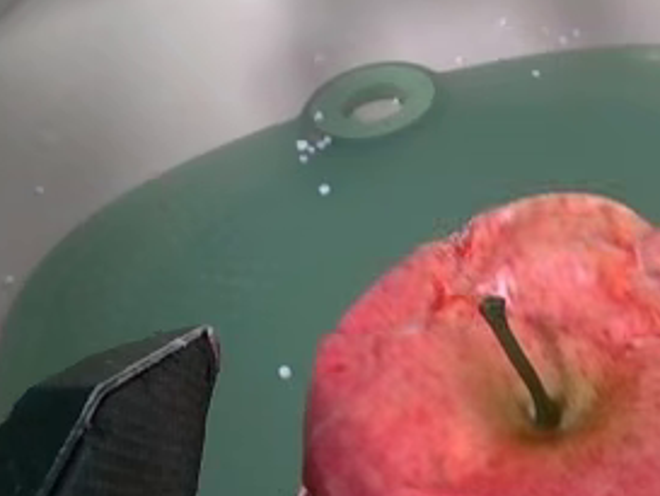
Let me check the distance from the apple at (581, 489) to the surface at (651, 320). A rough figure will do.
Approximately 2 cm
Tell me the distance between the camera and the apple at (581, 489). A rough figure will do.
Approximately 9 cm
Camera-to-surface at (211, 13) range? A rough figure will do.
Approximately 33 cm
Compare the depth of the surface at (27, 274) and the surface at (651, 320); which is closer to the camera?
The surface at (651, 320)
